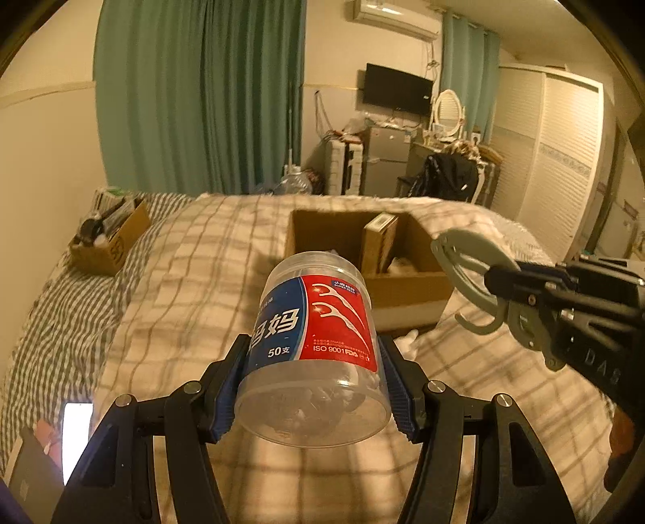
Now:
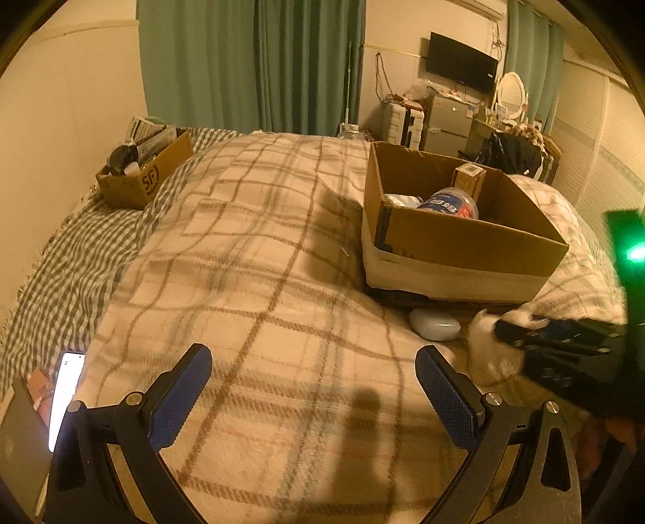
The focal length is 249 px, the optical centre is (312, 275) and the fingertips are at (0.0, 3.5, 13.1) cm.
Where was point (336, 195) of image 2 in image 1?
[267, 257]
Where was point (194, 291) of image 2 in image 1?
[170, 348]
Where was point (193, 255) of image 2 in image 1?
[165, 323]
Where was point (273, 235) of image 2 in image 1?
[218, 301]
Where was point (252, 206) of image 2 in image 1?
[202, 278]
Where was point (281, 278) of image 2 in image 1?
[225, 334]
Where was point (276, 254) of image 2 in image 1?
[221, 317]
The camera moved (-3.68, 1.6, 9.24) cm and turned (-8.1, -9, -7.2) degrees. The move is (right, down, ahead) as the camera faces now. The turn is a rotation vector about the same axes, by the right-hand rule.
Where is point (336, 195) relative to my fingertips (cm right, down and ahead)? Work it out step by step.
Match in image 1: (267, 257)
Lens distortion: too large to triangulate
Depth ≈ 33.5 cm
Right of the camera ≈ 3.4 cm
Down from the camera ≈ -11.2 cm
Offset = (right, down, depth) - fingertips = (3.4, -11.2, 33.5) - (0.0, 3.5, 13.1) = (3.4, -14.7, 20.4) cm
Is that point where the fingertips would close? no
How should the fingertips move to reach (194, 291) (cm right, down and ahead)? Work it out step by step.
Match in image 1: (170, 348)
Lens distortion: too large to triangulate
Depth ≈ 16.8 cm
Right of the camera ≈ -8.7 cm
Down from the camera ≈ 1.2 cm
Offset = (right, down, depth) - fingertips = (-8.7, 1.2, 16.8) - (0.0, 3.5, 13.1) = (-8.7, -2.3, 3.7) cm
Is that point where the fingertips would close? no
